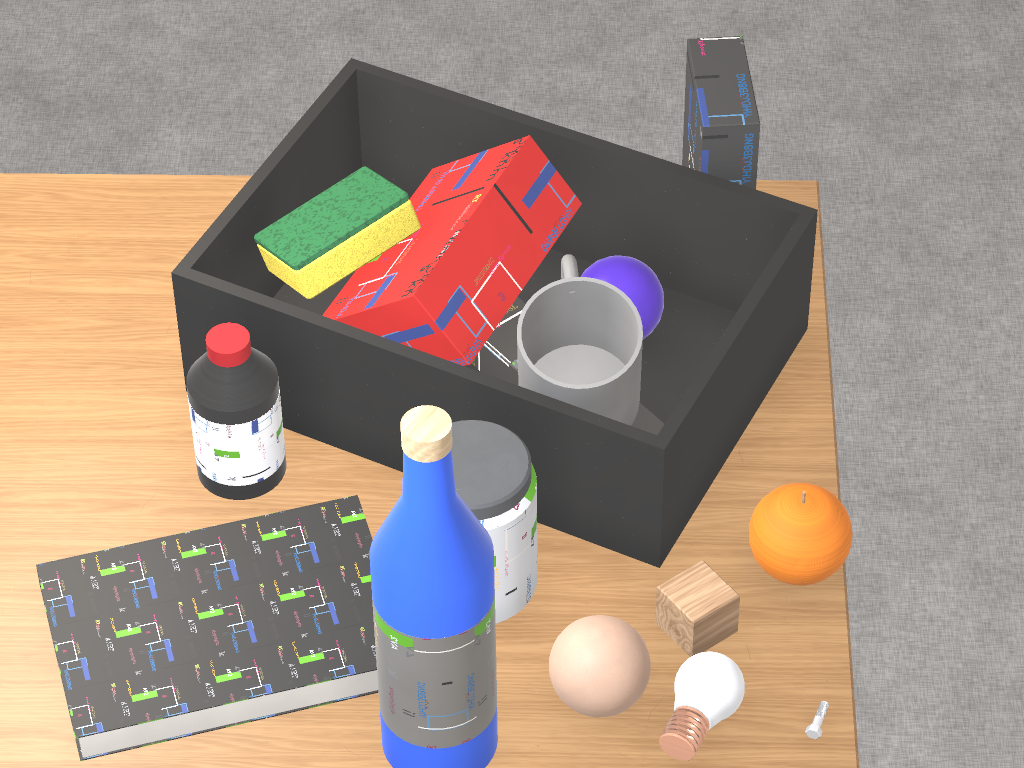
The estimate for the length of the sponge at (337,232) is 0.11 m.
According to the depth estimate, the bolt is 1.96 m from the camera.
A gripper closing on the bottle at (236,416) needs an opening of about 0.06 m.
